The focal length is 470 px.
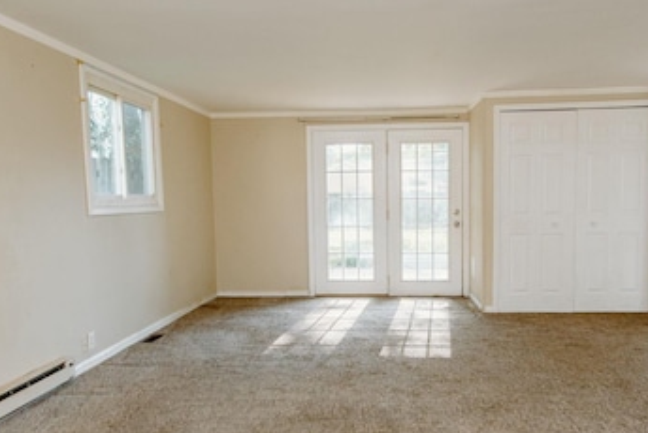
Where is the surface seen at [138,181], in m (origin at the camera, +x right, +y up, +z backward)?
(-1.62, 0.30, -4.41)

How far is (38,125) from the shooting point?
3148 mm

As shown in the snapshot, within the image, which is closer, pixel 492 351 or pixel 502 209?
pixel 492 351

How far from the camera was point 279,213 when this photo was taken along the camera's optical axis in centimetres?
586

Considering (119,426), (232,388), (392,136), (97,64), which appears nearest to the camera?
(119,426)

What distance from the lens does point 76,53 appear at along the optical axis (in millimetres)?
3494

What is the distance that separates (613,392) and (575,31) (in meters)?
2.26

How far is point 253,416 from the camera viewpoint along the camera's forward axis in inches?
103

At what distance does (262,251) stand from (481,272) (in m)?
2.63

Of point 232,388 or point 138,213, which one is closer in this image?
point 232,388

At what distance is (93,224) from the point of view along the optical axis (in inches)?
142

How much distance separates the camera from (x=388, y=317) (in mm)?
4693

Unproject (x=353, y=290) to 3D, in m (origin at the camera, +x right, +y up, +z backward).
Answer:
(0.39, -0.93, -5.81)

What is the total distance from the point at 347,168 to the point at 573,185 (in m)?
2.52

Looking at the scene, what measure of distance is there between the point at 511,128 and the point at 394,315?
222 cm

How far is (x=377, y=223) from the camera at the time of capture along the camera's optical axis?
225 inches

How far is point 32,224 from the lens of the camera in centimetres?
306

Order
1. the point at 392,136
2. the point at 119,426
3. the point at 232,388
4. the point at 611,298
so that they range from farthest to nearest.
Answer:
the point at 392,136, the point at 611,298, the point at 232,388, the point at 119,426

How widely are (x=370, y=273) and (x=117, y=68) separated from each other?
11.2 ft

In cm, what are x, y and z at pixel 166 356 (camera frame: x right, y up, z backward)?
(-118, -108, -371)

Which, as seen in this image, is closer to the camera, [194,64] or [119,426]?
[119,426]

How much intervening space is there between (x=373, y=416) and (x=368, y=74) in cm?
270

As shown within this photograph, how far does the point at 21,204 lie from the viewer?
2983 mm
